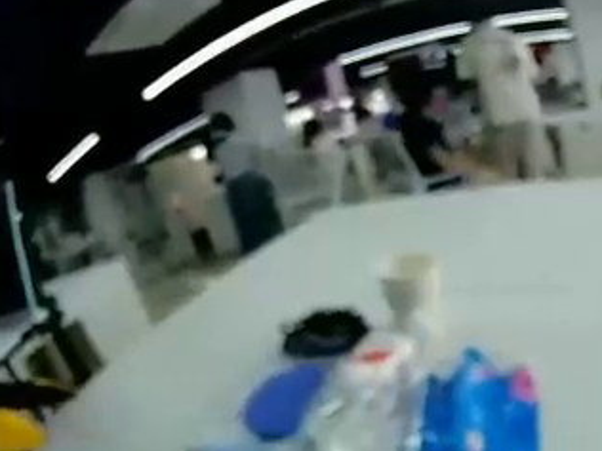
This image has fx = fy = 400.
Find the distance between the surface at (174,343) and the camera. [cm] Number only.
64.9

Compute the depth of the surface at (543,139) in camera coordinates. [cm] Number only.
246.7

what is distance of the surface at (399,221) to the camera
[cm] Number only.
90.6

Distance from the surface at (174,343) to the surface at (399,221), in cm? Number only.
55.0

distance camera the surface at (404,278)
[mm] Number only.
396

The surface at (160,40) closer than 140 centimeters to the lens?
Nope

